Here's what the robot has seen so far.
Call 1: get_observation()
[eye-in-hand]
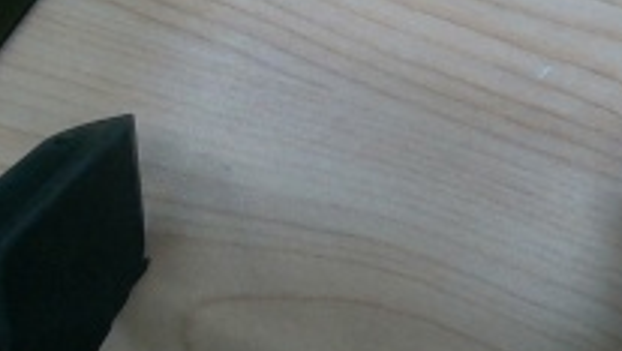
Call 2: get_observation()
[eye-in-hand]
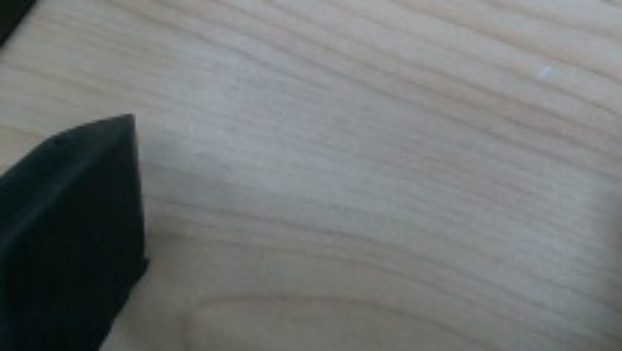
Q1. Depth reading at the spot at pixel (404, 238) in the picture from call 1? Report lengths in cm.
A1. about 10.2 cm

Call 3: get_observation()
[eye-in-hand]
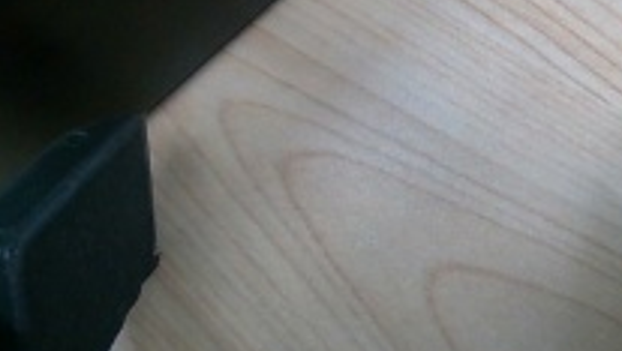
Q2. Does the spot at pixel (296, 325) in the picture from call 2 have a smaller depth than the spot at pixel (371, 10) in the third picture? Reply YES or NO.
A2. YES

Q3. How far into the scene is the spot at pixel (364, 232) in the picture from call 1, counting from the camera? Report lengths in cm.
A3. about 10.3 cm

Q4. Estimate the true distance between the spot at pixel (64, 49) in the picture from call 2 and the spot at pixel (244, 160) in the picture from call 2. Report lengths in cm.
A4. about 4.1 cm

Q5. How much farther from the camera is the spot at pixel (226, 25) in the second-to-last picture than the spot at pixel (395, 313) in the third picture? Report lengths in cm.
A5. 2.1 cm

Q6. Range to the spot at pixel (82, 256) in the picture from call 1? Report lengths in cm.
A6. about 7.5 cm

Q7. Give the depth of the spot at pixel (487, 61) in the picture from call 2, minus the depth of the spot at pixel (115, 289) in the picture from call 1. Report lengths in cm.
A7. 2.4 cm

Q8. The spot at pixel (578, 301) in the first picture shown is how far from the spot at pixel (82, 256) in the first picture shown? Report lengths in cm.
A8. about 7.0 cm

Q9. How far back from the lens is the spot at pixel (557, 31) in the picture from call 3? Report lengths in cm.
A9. about 11.7 cm

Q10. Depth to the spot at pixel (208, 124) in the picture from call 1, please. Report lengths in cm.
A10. about 11.2 cm

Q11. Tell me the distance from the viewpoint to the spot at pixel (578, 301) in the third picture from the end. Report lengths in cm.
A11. about 9.7 cm

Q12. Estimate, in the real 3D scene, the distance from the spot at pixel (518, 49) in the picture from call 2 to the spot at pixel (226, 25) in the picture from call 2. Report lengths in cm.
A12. about 5.3 cm

